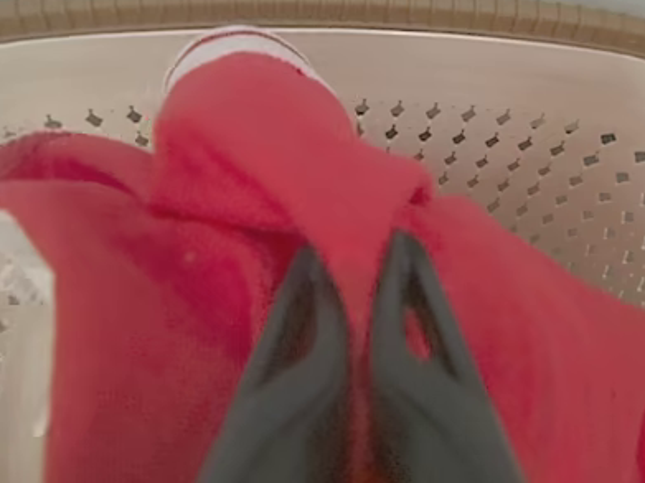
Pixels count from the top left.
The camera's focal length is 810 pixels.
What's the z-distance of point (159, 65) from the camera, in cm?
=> 22.8 centimeters
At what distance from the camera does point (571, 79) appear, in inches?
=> 9.3 inches
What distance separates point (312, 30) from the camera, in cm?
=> 22.2 centimeters
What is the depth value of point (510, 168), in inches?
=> 11.0 inches
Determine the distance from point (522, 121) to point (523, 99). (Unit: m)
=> 0.010 meters
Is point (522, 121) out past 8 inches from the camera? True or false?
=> True
